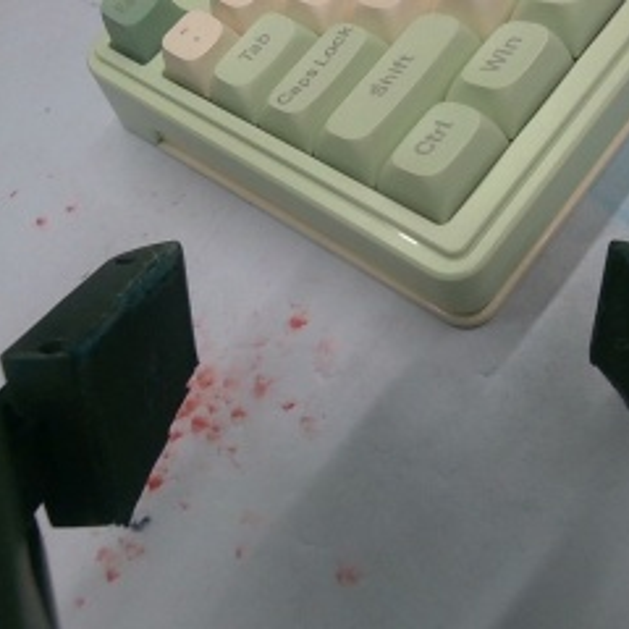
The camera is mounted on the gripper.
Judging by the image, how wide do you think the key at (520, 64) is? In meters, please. 0.020
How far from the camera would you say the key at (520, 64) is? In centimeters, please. 11.2
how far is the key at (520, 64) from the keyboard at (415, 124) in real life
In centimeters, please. 2.3
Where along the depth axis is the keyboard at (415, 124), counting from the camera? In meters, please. 0.120
